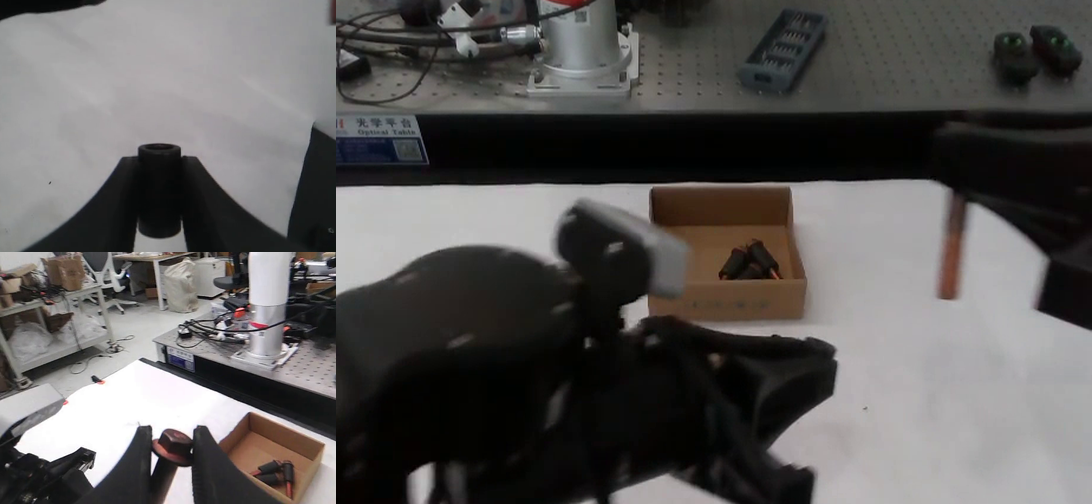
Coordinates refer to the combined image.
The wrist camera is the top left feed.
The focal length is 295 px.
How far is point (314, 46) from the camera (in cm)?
59.7
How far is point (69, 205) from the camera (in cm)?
34.3
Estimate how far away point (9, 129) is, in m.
0.402
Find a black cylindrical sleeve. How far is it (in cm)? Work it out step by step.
Pixel: (159, 190)
Edges: (160, 143), (160, 238)
Size in pixels = 238 - 143 = 95 px
Actual size ~ 3.4 cm
Depth = focal length * actual size / size in pixels = 295 * 3.4 / 95 = 10.6 cm
